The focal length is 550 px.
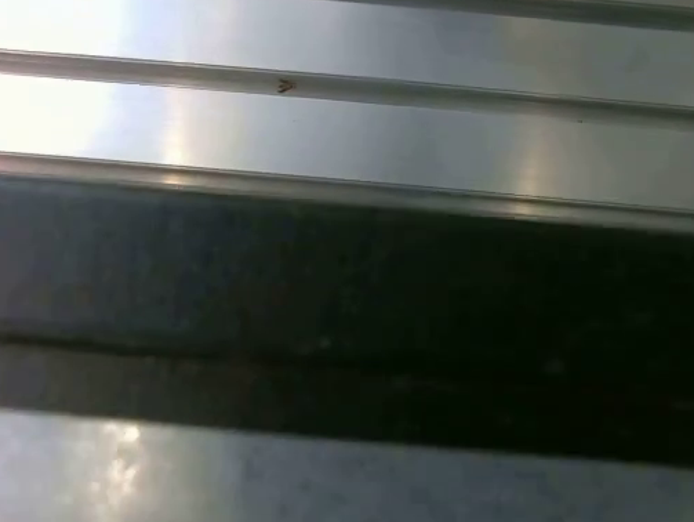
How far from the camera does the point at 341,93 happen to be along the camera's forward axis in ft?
0.700

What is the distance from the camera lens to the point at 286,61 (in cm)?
20.7

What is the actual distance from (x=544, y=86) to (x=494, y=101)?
0.019m

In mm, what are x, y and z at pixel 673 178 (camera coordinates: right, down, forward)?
(123, -31, 213)

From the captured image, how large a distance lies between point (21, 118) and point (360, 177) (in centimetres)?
13.1

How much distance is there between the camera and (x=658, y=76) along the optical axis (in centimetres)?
21.6

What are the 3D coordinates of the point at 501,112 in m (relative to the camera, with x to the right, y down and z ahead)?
(0.059, -0.057, 0.213)

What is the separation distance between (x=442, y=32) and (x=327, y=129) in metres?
0.059

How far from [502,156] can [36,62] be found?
184 millimetres

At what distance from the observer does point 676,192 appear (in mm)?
212

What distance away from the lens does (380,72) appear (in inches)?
8.25

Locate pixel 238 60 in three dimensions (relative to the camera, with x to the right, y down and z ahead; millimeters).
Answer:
(-42, -77, 206)

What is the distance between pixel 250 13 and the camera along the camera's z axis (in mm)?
207

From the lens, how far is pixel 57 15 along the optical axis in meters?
0.201

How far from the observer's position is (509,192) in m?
0.208

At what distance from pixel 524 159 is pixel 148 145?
0.468ft

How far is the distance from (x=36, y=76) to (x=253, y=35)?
86 millimetres

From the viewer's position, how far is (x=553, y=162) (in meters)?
0.211
